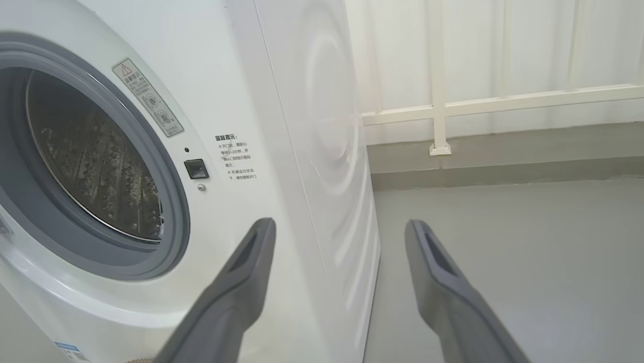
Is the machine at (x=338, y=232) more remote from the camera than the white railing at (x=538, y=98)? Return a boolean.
false
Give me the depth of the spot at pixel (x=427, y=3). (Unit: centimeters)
approximately 104.0 cm
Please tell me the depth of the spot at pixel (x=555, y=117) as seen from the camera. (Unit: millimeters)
approximately 1136 mm
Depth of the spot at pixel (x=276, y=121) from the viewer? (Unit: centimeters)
approximately 32.1 cm
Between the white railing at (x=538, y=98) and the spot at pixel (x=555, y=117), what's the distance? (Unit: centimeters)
approximately 15.0 cm
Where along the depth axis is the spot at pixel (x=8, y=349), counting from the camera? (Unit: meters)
approximately 0.841 m
